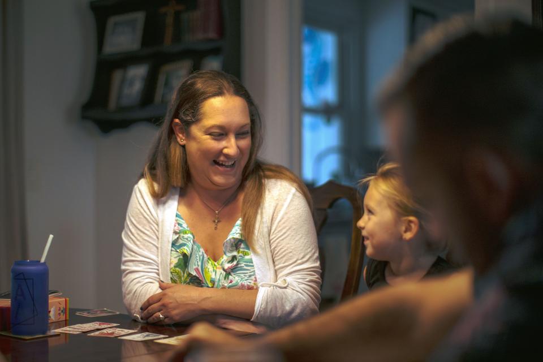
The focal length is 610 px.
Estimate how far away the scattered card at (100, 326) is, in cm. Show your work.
Edges: (87, 327), (117, 323)
Actual size ≈ 6.9 cm
Size in the image = √((117 - 87)² + (327 - 323)²) = 30 px
Depth = focal length × actual size / size in the image = 610 × 6.9 / 30 = 140.3 cm
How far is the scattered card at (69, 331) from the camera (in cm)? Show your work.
Edges: (52, 330), (82, 332)
Actual size ≈ 6.6 cm
Size in the image = √((82 - 52)² + (332 - 330)²) = 30 px
Depth = focal length × actual size / size in the image = 610 × 6.6 / 30 = 134.2 cm
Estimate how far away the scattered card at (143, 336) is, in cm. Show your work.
Edges: (119, 337), (168, 335)
Actual size ≈ 10.3 cm
Size in the image = √((168 - 119)² + (337 - 335)²) = 49 px
Depth = focal length × actual size / size in the image = 610 × 10.3 / 49 = 128.2 cm
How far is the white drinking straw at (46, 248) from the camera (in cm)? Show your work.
Edges: (51, 234), (41, 262)
Actual size ≈ 6.9 cm
Size in the image = √((51 - 41)² + (262 - 234)²) = 30 px
Depth = focal length × actual size / size in the image = 610 × 6.9 / 30 = 140.3 cm
